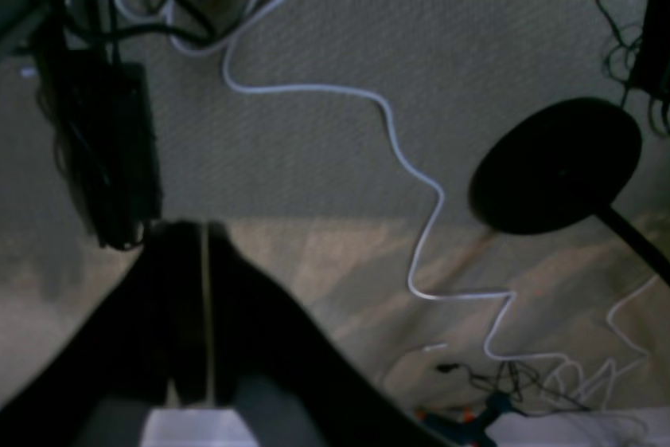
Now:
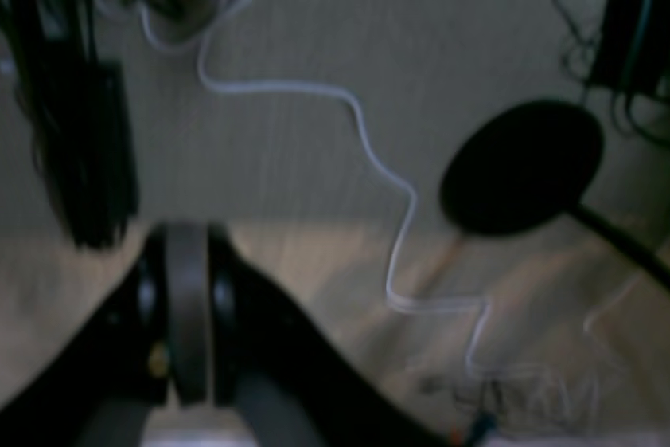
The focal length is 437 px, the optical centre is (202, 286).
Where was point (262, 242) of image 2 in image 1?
[285, 236]
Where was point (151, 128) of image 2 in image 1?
[175, 131]
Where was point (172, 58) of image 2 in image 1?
[197, 60]
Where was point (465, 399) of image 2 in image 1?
[482, 376]
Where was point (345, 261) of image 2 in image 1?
[368, 255]
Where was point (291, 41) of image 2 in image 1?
[322, 41]
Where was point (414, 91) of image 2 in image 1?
[448, 89]
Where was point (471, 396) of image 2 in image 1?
[488, 373]
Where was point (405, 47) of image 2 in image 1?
[442, 45]
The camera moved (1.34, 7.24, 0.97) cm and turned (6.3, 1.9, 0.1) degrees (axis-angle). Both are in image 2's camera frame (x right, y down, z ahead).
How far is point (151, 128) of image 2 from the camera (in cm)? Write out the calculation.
Same point in image 1: (175, 131)
Lens distortion: small
With the camera's turn undone = (175, 131) rotated by (-6.3, -1.9, -0.1) degrees = (161, 183)
Parallax in y = 183 − 128 = 55 px
Pixels from centre = 183 − 286 = -103 px
Depth = (focal length × move down − pixels from centre × move ahead) / parallax = (437 × 7.24 − (-103) × 0.97) / 55 = (3163.88 − (-99.91)) / 55 = 3263.79 / 55 = 59.3 cm
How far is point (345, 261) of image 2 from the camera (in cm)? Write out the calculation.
Same point in image 1: (368, 255)
Lens distortion: small
With the camera's turn undone = (368, 255) rotated by (-6.3, -1.9, -0.1) degrees = (351, 303)
Parallax in y = 303 − 261 = 42 px
Pixels from centre = 303 − 286 = 17 px
Depth = (focal length × move down − pixels from centre × move ahead) / parallax = (437 × 7.24 − 17 × 0.97) / 42 = (3163.88 − 16.49) / 42 = 3147.39 / 42 = 74.9 cm
